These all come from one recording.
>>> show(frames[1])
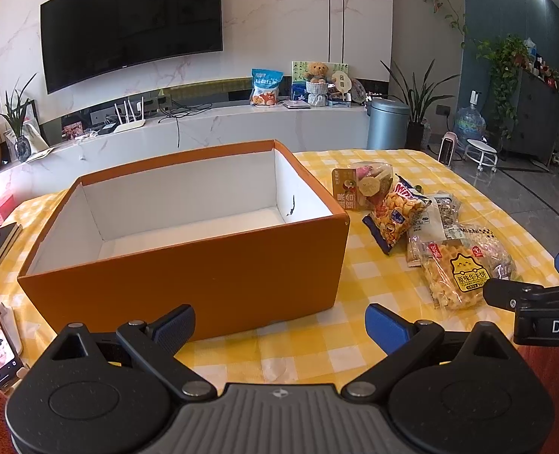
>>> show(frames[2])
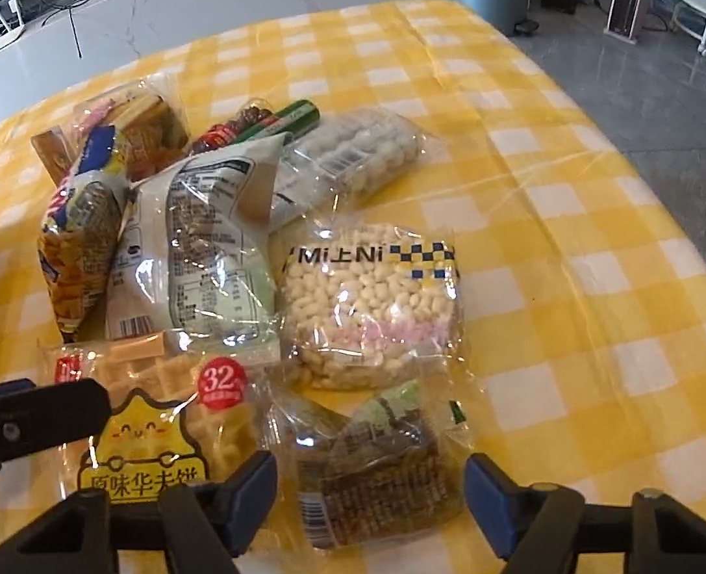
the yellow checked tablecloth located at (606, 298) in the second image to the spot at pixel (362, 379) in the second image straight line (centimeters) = 12.9
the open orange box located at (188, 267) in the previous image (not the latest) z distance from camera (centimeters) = 20.1
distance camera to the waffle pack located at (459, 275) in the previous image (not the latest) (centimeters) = 27.0
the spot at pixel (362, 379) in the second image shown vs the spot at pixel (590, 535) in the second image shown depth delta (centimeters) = 12.0
